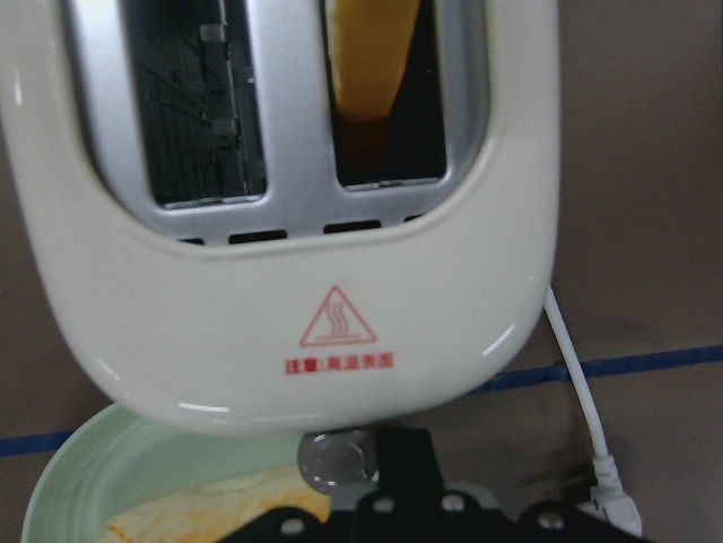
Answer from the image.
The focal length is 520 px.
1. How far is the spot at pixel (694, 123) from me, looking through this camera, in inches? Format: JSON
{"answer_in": 11.4}
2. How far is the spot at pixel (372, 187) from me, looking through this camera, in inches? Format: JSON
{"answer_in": 4.9}
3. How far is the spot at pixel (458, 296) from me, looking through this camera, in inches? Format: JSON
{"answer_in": 4.9}
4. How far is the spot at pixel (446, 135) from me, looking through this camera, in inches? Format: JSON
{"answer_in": 4.8}
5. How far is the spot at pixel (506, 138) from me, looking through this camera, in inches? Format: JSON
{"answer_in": 4.7}
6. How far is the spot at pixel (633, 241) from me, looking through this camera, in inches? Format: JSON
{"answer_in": 11.6}
